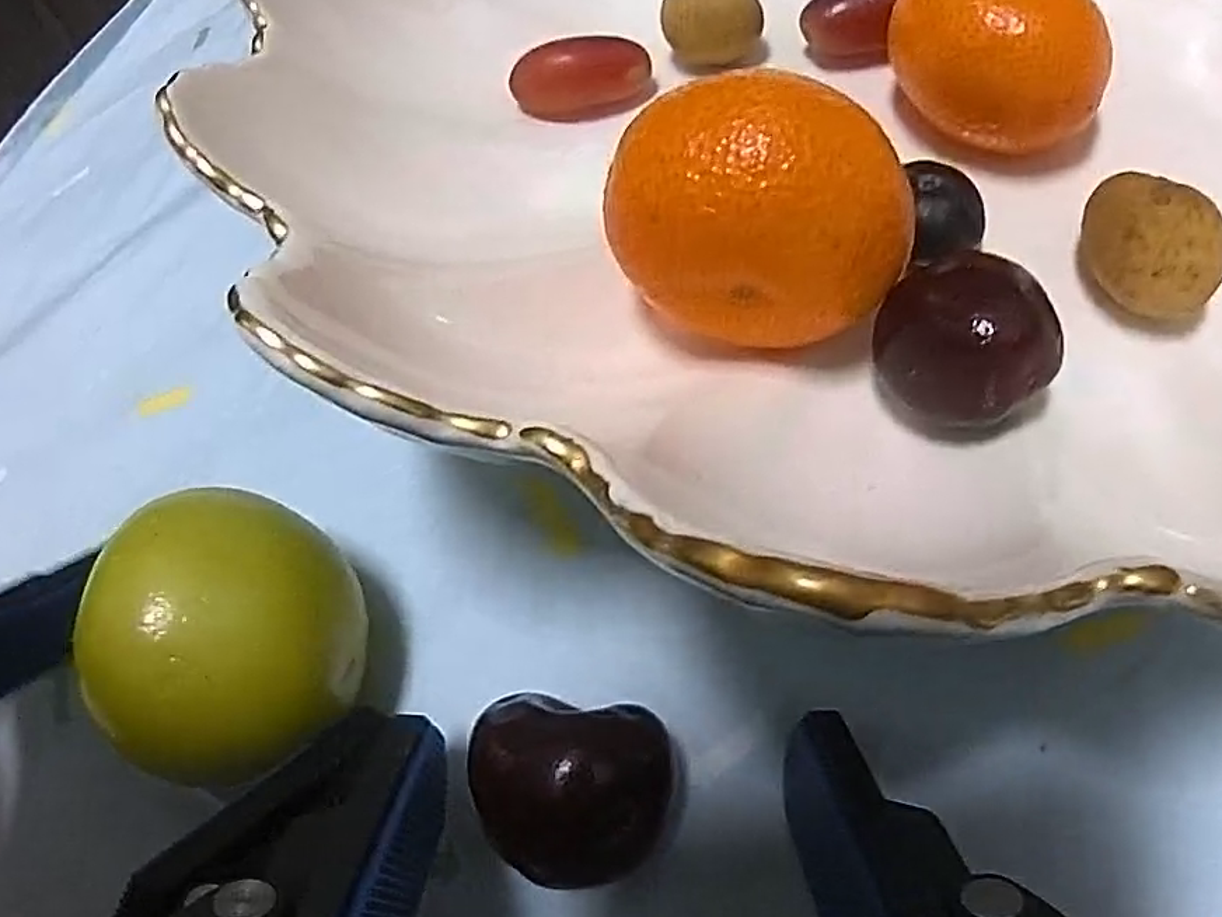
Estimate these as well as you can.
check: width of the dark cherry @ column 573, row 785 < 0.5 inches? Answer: no
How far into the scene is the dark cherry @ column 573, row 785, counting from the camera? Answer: about 4.3 inches
